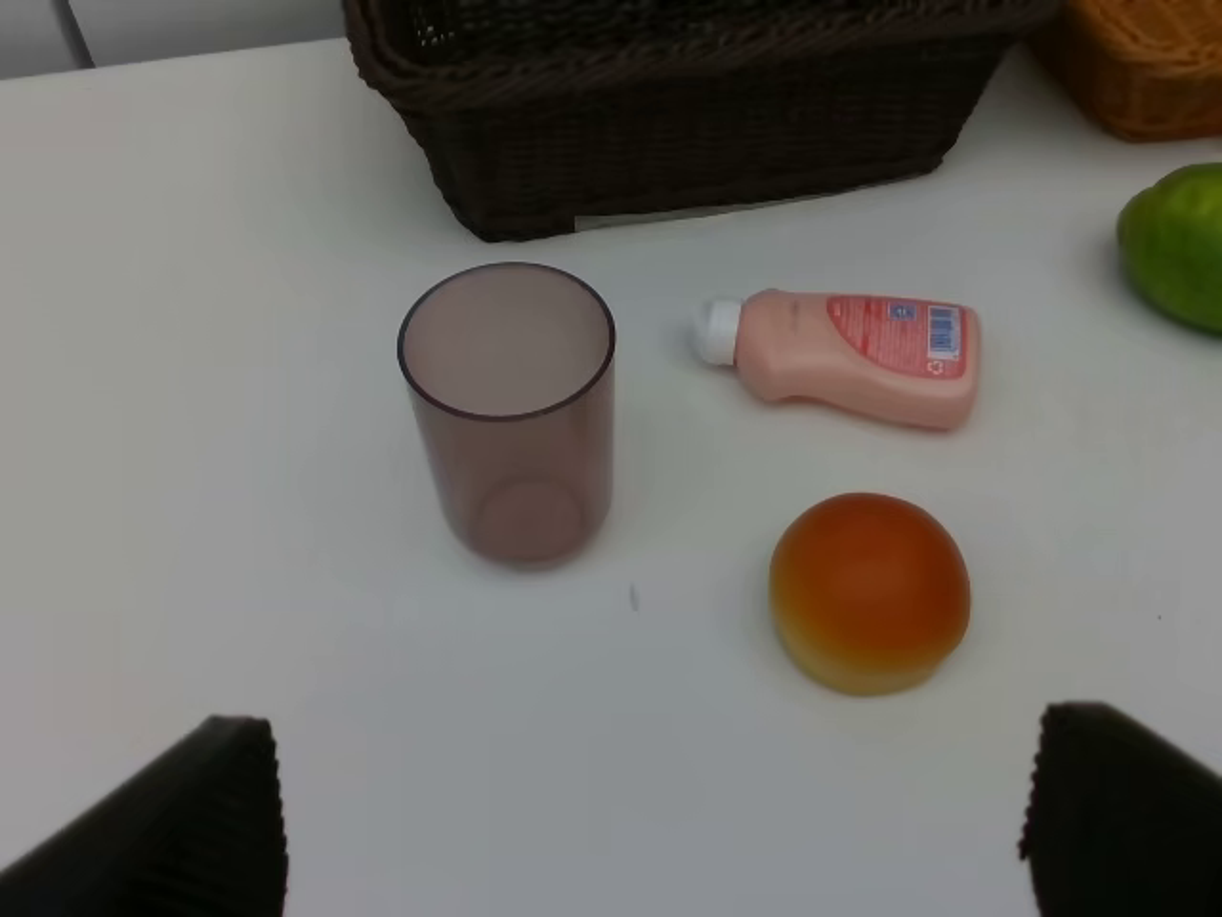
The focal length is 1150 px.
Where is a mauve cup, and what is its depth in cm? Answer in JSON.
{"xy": [506, 348], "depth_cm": 39.1}
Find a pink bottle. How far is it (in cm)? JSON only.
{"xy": [888, 358], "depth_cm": 44.8}
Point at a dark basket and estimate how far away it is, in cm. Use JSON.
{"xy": [554, 113], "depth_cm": 46.4}
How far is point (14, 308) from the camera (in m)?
0.505
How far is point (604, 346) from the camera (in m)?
0.369
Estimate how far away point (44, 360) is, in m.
0.488
